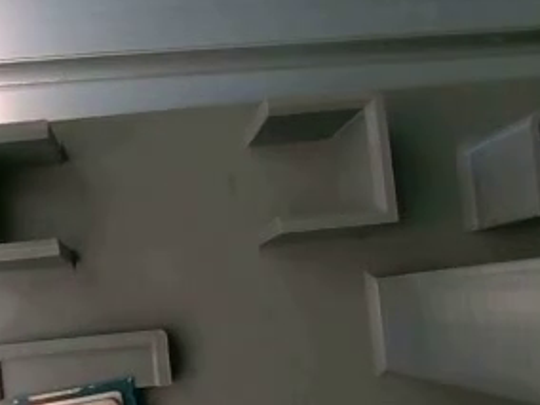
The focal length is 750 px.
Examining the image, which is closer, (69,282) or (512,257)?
(69,282)

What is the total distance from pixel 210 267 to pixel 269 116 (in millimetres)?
56

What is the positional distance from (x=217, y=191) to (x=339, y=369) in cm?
7.0

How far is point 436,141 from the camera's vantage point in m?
0.263

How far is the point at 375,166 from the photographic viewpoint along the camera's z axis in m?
0.219

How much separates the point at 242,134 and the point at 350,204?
42 millimetres

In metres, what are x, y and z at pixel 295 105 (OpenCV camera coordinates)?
(0.006, -0.027, 0.217)

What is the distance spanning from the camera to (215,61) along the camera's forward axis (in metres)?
0.261

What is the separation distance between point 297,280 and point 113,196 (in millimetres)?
66

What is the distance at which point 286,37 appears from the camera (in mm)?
265

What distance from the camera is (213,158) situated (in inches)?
9.80

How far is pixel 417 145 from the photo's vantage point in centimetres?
26.2

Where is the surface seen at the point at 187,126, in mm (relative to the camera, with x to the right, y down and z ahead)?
(-28, -25, 249)

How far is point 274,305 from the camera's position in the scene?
24.7cm

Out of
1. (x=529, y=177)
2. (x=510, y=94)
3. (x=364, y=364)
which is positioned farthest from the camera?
(x=510, y=94)

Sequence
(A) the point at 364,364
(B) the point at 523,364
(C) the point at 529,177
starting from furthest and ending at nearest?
(A) the point at 364,364
(C) the point at 529,177
(B) the point at 523,364

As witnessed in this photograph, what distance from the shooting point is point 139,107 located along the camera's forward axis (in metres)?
0.254

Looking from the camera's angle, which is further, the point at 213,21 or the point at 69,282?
the point at 213,21

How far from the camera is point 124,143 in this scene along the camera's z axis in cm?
24.5

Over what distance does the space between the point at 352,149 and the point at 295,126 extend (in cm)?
1.9

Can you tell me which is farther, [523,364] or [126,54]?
[126,54]

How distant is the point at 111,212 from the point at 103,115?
0.035m

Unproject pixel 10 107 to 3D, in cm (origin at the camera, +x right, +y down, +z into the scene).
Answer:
(-8.7, -3.3, 24.7)
